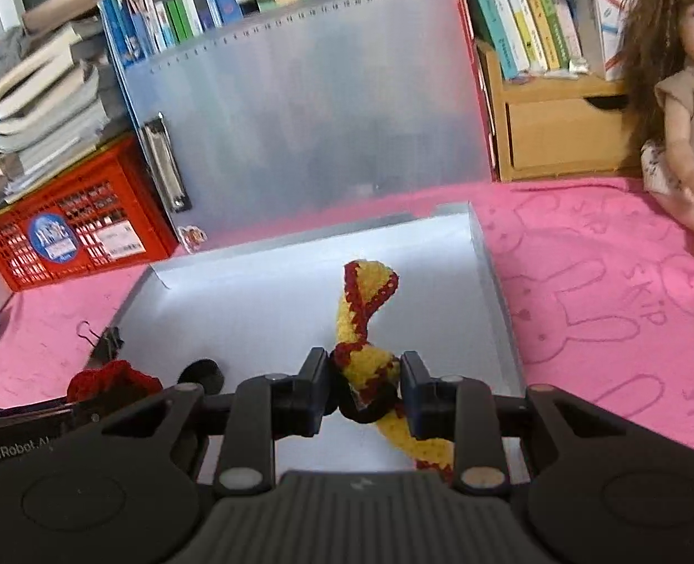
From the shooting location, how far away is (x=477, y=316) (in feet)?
0.850

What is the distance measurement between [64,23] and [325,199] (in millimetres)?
375

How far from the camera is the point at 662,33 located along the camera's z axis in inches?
8.73

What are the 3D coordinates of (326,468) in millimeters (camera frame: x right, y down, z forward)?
(-12, 101, 208)

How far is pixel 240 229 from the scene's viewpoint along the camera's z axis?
1.352 ft

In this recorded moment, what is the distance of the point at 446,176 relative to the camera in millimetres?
372

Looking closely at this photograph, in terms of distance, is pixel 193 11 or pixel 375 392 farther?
pixel 193 11

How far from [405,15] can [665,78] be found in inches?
9.38

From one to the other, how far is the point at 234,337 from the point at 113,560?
27.3 cm

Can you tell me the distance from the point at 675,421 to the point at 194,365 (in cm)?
31.1

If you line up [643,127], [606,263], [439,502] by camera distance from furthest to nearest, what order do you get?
[643,127] → [606,263] → [439,502]

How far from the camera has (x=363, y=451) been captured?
0.210 metres

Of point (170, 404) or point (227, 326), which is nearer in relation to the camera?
point (170, 404)

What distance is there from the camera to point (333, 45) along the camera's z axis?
32.0 centimetres

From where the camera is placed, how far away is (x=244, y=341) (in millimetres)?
298

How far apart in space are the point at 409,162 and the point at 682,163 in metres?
0.247

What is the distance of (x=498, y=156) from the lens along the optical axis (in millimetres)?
366

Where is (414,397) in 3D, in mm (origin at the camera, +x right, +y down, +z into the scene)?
(17, 29, 100)

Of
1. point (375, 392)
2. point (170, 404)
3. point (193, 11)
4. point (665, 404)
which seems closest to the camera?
point (170, 404)

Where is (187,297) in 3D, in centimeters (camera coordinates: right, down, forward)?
(-14.5, 1.5, 35.9)

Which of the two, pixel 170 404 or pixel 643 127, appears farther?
pixel 643 127

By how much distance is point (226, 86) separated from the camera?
0.345 meters

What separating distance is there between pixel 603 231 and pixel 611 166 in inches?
4.48
